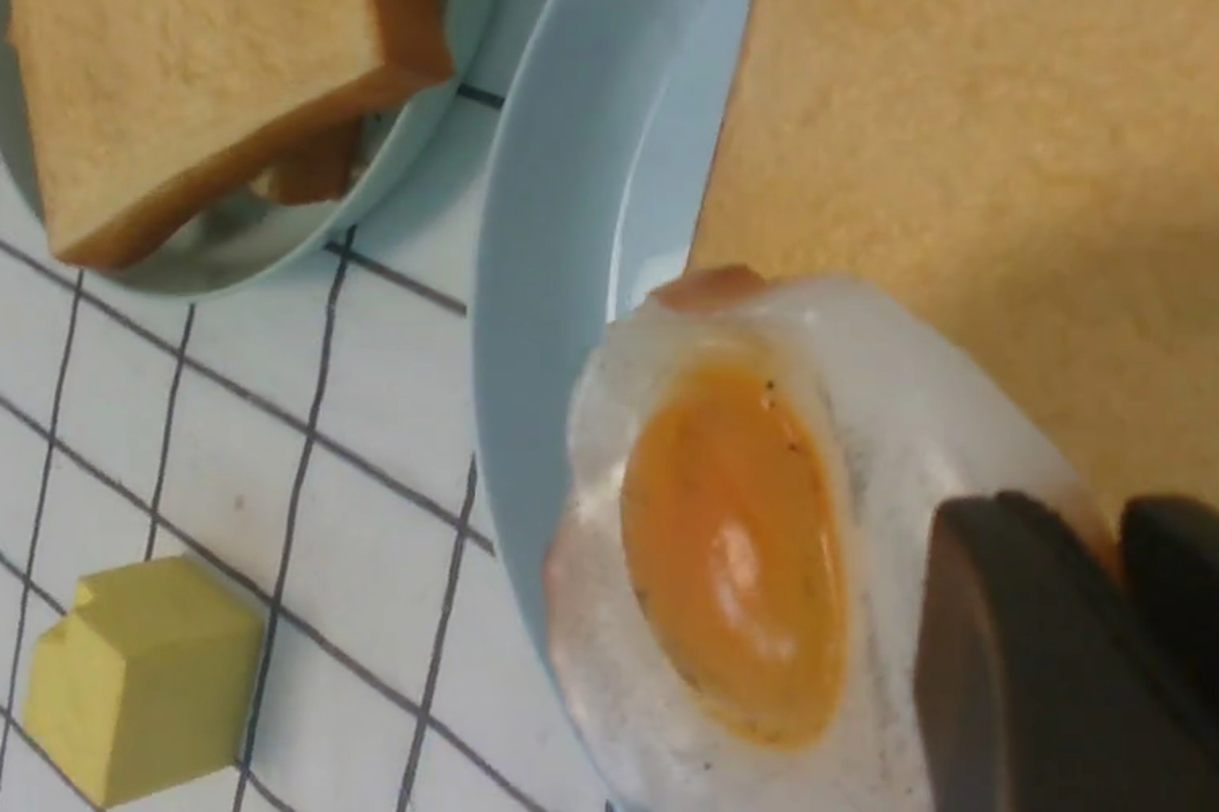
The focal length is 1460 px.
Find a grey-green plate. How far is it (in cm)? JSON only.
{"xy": [243, 235], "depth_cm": 32.7}
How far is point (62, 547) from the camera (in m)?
0.40
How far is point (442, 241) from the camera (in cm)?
29.6
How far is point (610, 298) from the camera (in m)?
0.27
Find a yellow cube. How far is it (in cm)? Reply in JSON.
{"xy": [143, 663], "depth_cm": 31.4}
